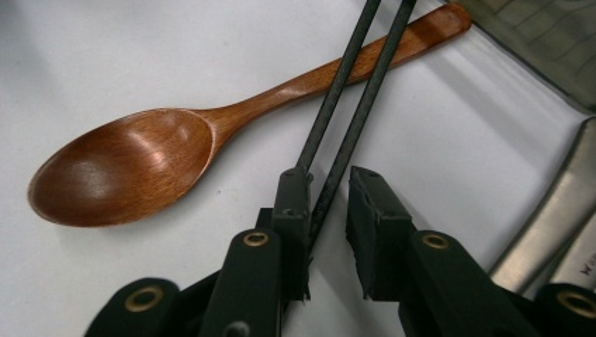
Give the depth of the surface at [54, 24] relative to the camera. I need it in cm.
16.2 cm
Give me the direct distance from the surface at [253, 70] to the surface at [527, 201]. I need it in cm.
12.0 cm
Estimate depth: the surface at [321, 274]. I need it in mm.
106 mm
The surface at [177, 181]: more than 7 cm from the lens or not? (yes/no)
yes
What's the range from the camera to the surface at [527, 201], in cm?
10.8 cm
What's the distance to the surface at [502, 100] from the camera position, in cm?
12.2 cm
